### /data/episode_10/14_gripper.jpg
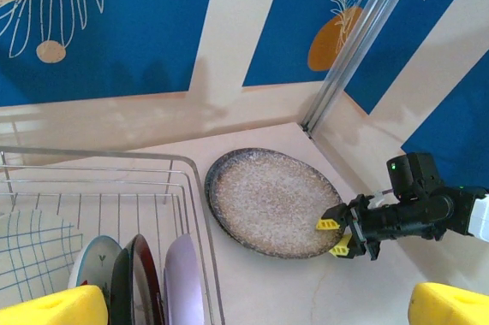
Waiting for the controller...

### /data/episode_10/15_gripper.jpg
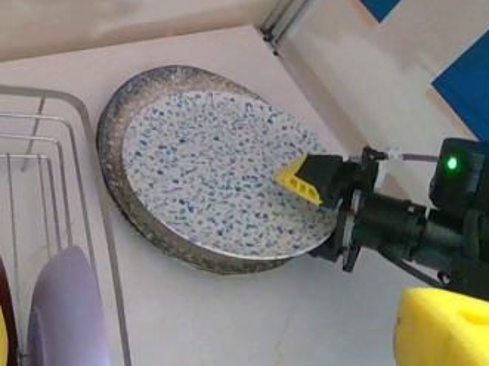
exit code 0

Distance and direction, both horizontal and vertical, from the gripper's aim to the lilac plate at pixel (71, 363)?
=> left: 6.7cm; down: 19.1cm
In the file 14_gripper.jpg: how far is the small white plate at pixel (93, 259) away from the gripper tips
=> approx. 29.0cm
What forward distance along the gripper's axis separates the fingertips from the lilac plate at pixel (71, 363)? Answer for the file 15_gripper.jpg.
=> approx. 15.2cm
